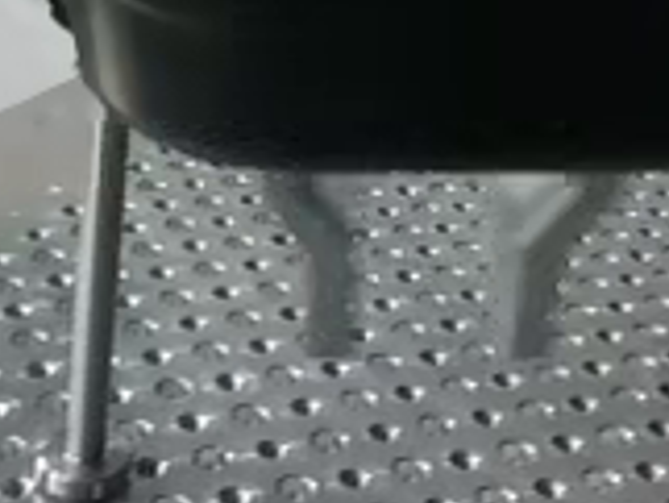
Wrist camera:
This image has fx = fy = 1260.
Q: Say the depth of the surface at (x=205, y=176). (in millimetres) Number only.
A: 412
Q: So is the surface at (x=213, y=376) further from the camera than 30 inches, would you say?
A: No.
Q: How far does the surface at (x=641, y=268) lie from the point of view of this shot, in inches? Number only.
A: 15.6
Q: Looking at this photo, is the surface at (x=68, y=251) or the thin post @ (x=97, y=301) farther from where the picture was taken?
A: surface at (x=68, y=251)
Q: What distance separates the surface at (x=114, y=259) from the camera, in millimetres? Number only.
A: 241
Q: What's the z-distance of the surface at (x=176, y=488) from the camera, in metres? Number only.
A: 0.268
